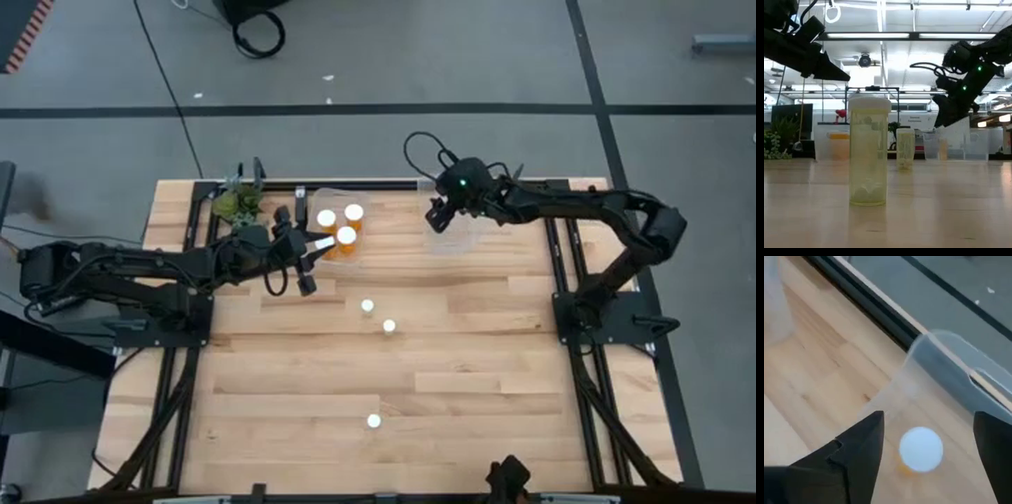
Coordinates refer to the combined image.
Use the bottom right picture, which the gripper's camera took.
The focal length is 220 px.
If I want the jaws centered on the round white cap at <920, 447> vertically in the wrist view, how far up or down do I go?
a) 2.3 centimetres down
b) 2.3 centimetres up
a

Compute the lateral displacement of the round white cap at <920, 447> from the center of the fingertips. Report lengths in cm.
0.5 centimetres to the left

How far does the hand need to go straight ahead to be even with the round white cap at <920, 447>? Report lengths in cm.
0.7 centimetres

